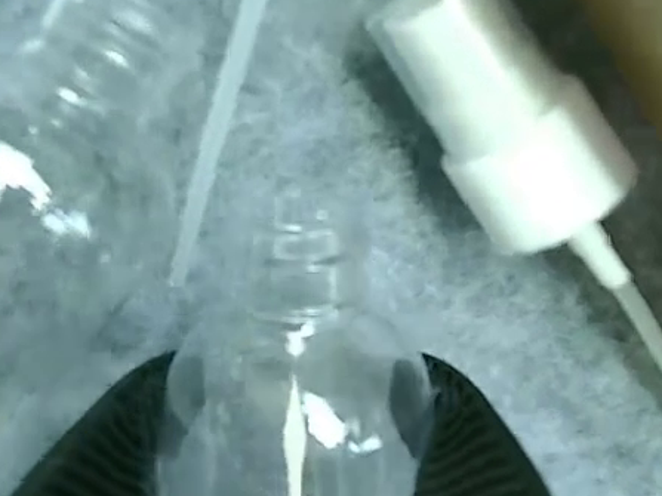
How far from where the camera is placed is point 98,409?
0.10 m

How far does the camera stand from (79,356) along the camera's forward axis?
0.13 meters

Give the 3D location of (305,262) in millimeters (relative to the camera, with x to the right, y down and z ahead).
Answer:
(-4, 3, 118)

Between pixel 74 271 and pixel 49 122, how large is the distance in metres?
0.03

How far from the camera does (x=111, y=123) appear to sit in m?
0.11

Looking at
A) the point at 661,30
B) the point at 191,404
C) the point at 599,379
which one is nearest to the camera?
the point at 661,30

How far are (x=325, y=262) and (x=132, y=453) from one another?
0.145 feet

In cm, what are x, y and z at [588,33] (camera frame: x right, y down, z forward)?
(4.1, -3.4, 10.7)

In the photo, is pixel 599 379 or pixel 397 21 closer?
pixel 397 21

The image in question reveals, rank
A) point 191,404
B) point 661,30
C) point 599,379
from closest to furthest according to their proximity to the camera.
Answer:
point 661,30, point 191,404, point 599,379

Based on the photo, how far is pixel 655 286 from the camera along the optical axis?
125 millimetres

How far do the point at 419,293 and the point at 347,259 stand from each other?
1.6cm

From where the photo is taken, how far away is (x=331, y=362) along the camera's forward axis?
0.11 m

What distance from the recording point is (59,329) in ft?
0.42

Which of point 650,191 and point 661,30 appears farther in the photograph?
point 650,191

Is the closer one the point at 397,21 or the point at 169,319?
the point at 397,21

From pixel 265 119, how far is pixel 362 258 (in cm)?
3.0

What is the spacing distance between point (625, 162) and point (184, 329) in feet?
0.27

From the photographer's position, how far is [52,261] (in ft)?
0.40

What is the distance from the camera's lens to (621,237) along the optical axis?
4.77 inches

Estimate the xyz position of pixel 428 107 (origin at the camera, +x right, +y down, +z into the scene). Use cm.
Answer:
(1.4, -2.1, 9.9)

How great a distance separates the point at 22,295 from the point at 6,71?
4.1 cm

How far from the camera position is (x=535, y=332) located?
0.421 ft
